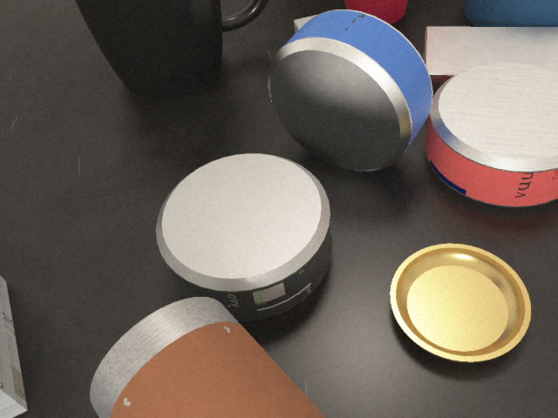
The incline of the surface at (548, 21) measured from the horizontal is 89 degrees.
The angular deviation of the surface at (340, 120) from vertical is 0 degrees.
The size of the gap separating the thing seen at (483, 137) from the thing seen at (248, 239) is 0.068 m.
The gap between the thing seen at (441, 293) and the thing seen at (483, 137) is 0.034 m.
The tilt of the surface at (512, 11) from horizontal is 89 degrees.
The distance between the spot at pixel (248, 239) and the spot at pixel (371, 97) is 0.091 m.
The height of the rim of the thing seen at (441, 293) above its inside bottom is 0.007 m.
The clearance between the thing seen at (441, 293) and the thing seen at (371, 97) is 0.051 m.
